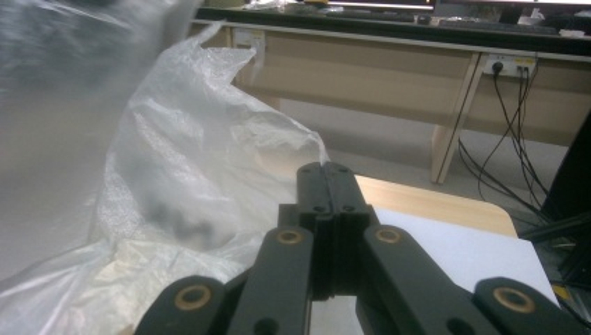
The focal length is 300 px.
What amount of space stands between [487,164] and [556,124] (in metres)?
0.554

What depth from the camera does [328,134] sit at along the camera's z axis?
82.40 inches

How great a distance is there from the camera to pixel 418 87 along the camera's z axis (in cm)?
141.7

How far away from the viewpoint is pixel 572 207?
3.493 feet

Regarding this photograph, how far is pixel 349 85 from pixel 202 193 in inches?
57.24

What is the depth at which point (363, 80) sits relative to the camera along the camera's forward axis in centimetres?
149.2

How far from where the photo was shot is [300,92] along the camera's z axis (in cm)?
164.7

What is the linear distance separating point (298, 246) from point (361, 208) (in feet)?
0.076

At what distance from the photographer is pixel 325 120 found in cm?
228.0

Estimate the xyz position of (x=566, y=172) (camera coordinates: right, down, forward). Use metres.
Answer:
(0.933, 0.015, 1.034)

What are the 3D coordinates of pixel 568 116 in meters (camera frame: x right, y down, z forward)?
(1.116, -0.210, 1.232)

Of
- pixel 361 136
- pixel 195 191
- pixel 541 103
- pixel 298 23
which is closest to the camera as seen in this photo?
pixel 195 191

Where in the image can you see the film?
[230, 161]

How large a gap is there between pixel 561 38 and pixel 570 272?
83.3 centimetres

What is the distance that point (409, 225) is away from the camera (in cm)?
36.4

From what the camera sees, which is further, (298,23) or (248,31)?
(248,31)

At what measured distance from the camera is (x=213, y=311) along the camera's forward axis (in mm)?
50

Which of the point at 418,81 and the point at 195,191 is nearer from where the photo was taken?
the point at 195,191
